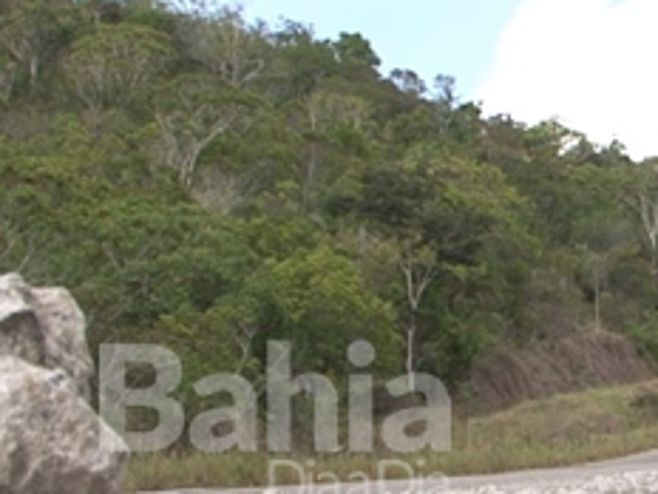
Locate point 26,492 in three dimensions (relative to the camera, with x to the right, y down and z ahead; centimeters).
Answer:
(-52, 42, 278)

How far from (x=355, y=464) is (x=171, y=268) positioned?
30.6 feet

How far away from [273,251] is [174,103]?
15635 millimetres

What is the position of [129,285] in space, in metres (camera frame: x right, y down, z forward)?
(-3.62, 0.72, 29.67)

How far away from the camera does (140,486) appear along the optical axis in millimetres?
18854

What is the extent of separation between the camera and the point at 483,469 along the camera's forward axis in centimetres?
2194

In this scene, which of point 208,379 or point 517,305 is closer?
point 208,379

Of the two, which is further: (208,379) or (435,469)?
(208,379)

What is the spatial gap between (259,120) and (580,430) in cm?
1839

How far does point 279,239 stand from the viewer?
36.8 metres

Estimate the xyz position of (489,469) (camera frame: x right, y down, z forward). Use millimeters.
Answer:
(2231, 3110, 21944)

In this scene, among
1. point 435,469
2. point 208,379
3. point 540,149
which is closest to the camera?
point 435,469

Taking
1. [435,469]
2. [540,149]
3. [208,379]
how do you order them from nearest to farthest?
1. [435,469]
2. [208,379]
3. [540,149]

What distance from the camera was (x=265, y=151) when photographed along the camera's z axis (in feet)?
155

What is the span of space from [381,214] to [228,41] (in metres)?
23.6

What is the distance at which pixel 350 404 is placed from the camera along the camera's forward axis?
34.2m

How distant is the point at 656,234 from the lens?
196 ft

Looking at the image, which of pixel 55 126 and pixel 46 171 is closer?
pixel 46 171

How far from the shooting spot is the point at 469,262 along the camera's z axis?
4502cm

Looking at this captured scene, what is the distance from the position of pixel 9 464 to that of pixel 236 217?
37146 millimetres

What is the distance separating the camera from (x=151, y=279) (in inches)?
1187

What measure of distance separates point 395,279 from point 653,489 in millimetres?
28784

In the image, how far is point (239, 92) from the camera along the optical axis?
175 feet
